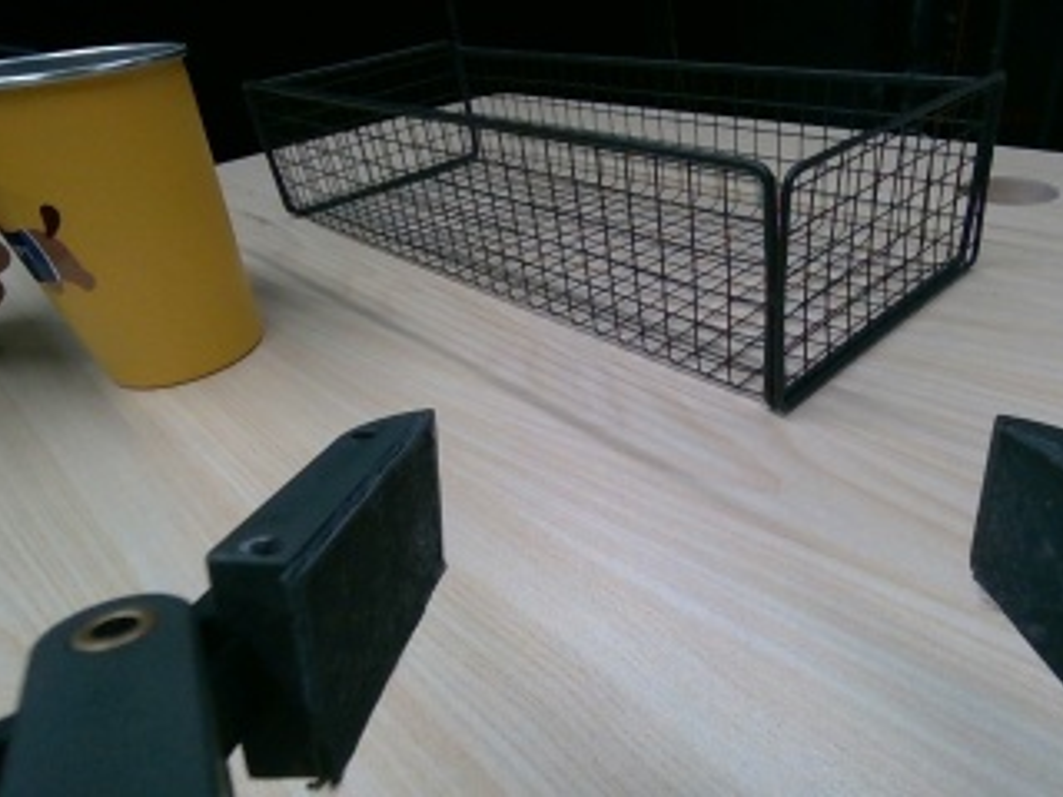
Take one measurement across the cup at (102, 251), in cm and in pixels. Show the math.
Physical span: about 13.2 cm
Edges: (47, 53), (140, 386)
Apparent span = sqrt((140 - 47)^2 + (386 - 53)^2) = 346 px
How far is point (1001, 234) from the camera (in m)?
0.34
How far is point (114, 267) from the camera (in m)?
0.25
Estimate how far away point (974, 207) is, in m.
0.30
